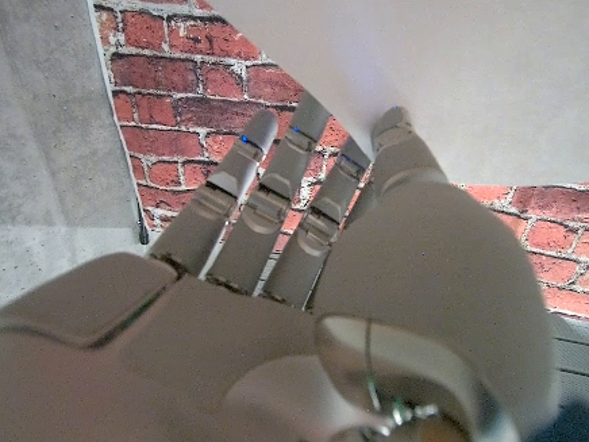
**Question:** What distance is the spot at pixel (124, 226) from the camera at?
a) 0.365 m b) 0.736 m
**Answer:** b

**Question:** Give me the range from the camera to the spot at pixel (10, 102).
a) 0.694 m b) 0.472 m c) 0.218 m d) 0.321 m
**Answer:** b

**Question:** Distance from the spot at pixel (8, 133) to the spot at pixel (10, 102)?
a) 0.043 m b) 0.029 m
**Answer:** a

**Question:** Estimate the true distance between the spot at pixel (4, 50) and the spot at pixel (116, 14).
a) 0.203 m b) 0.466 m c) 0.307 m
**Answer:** a

